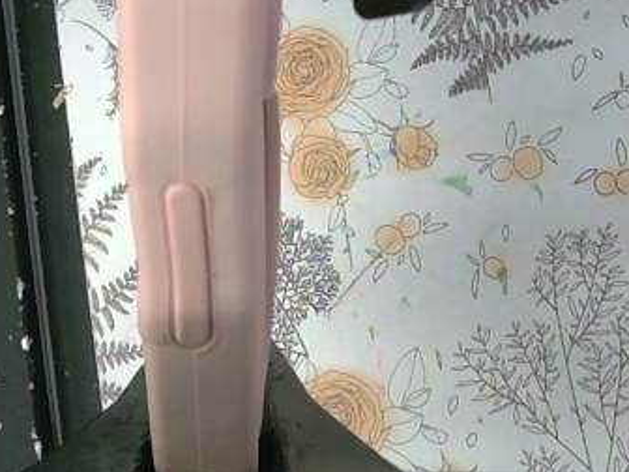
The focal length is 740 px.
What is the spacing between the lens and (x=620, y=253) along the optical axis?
11.60 inches

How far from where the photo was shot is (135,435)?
91mm

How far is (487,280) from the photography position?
0.302 metres

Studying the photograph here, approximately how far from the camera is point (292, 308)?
0.315 metres

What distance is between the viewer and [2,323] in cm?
33.7

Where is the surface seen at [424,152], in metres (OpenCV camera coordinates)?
(0.044, -0.034, 0.309)

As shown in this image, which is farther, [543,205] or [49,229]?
[49,229]

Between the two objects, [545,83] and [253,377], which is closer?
[253,377]

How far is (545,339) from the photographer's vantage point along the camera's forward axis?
29.7 cm

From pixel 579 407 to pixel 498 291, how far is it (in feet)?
0.175

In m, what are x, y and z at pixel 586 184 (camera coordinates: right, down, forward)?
(0.104, -0.020, 0.298)

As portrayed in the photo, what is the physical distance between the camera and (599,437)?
292mm

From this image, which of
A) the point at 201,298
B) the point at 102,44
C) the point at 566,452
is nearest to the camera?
the point at 201,298

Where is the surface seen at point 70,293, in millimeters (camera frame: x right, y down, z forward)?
(-116, 27, 336)

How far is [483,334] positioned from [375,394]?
0.164ft

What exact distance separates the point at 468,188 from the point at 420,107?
3.8cm

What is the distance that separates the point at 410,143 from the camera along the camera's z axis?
1.016 feet

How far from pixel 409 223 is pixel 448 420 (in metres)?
0.081

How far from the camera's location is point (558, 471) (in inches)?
11.59

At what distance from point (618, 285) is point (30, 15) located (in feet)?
0.943

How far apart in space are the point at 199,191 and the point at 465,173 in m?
0.252

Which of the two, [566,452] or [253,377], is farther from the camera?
[566,452]

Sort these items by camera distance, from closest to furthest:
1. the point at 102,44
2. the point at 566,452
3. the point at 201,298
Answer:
the point at 201,298
the point at 566,452
the point at 102,44
